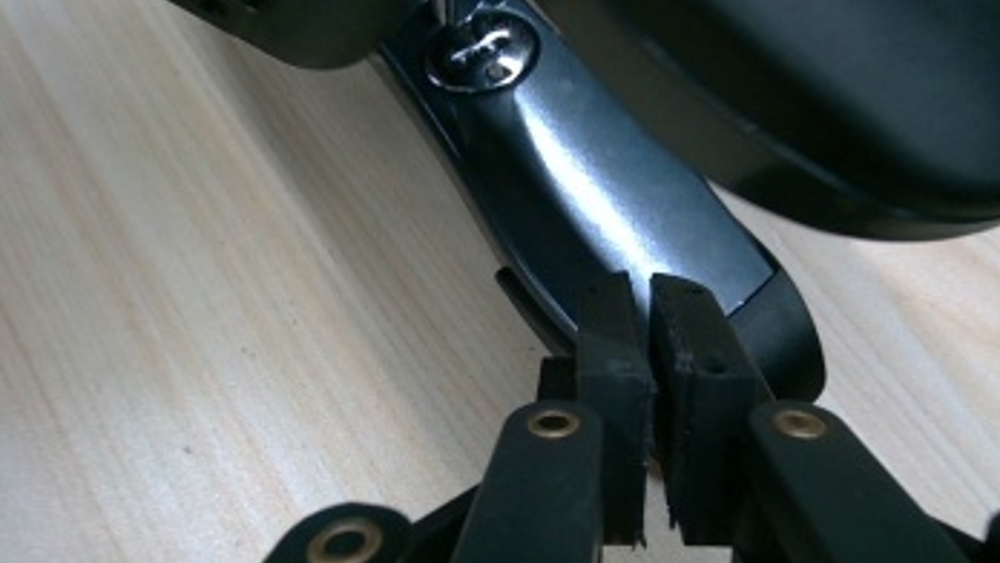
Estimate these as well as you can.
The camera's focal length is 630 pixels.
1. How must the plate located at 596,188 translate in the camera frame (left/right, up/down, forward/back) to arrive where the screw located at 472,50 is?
1.1 inches left, then 1.3 inches up, then 0.4 inches forward
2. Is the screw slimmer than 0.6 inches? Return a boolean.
False
